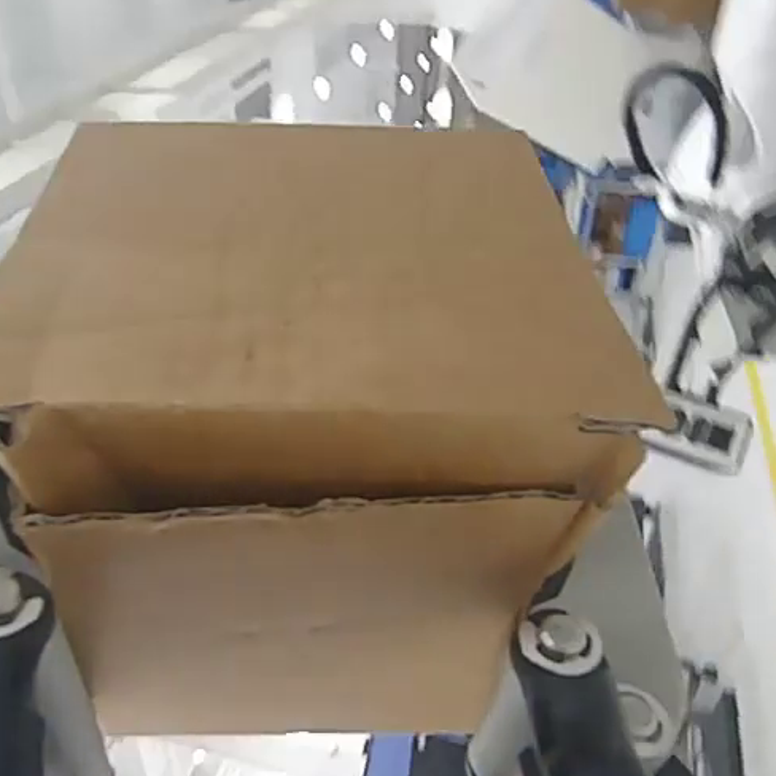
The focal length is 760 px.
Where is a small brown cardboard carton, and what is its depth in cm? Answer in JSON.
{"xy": [301, 404], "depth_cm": 8.2}
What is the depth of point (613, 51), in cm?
109.0
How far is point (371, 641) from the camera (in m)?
0.11
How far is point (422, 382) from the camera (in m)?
0.09
